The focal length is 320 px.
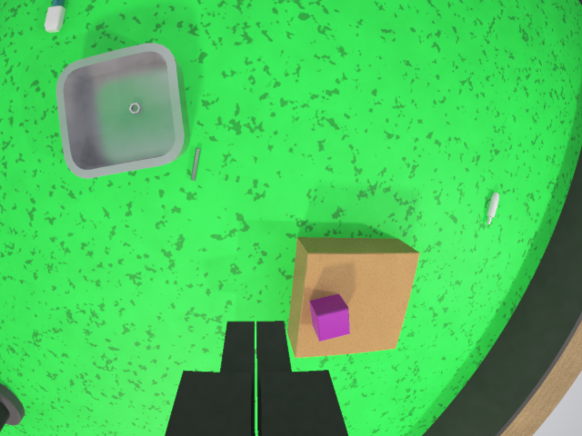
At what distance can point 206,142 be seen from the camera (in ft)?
0.945

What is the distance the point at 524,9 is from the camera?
313 millimetres

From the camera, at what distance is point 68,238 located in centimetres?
28.2

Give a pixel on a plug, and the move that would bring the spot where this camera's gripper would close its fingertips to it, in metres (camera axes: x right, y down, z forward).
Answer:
(55, 16), offset (-0.211, -0.253, 0.078)

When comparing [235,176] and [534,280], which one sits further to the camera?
[534,280]

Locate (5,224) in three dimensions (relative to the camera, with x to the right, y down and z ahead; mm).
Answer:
(-319, 8, 261)

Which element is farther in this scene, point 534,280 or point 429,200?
point 534,280

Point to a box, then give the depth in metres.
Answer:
[358,282], 0.300 metres

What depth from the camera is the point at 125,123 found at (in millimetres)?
265

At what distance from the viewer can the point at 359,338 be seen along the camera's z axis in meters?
0.318

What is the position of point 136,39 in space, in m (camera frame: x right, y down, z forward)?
(-0.143, -0.171, 0.250)

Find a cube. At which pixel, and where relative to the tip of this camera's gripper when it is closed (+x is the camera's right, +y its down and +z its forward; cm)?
(330,317), offset (5.0, 3.3, 13.6)

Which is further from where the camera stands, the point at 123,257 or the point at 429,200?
the point at 429,200

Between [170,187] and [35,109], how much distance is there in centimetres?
17.3

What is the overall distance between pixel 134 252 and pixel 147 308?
0.067m

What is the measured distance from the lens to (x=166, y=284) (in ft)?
1.032

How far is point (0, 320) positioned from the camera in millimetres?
284

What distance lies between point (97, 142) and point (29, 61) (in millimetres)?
129

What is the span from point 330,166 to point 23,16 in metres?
0.376

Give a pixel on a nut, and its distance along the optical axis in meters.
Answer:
(132, 106), 0.260 meters

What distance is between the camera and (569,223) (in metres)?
0.385

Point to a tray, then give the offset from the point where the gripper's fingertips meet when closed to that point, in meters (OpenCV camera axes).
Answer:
(109, 117), offset (-0.154, -0.149, 0.127)
